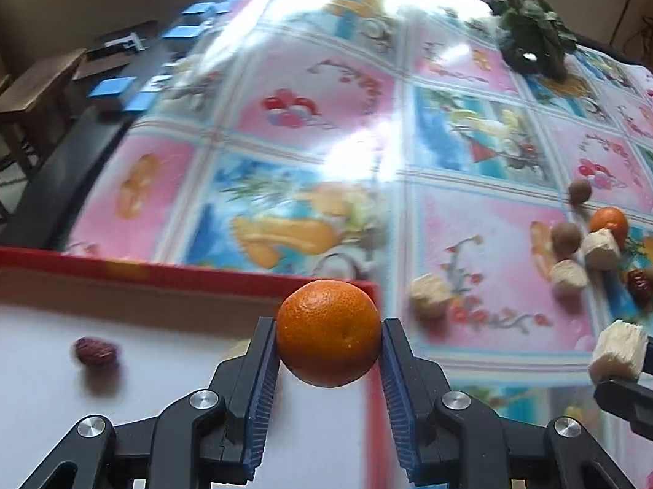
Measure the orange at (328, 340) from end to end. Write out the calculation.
Physical span ≈ 3.3 cm
Opposite edges: (328, 280), (328, 386)
Span in the image = 386 − 280 = 106 px
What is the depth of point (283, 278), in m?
0.188
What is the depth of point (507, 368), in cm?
19.5
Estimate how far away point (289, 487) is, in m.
0.149
